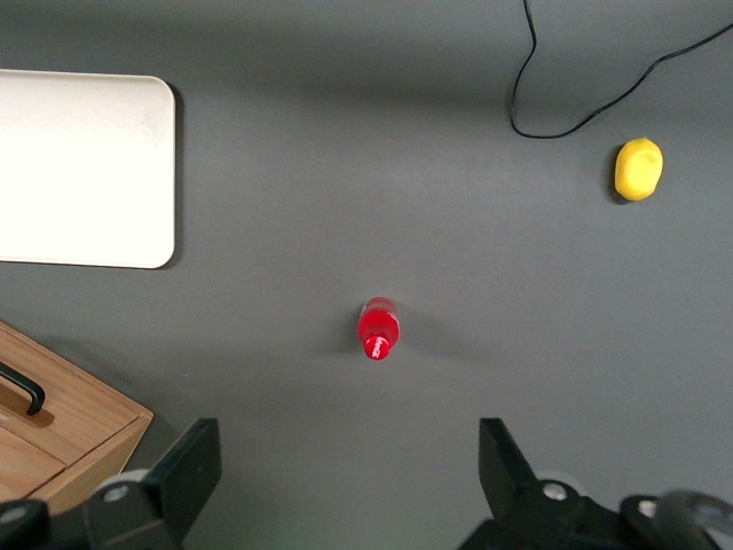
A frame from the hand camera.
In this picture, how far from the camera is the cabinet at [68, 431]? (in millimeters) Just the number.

544

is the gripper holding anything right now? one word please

nothing

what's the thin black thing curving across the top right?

it looks like a black cable or cord lying on the grey surface.

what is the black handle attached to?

the front of the wooden drawer unit

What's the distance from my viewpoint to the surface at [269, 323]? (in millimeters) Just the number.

653

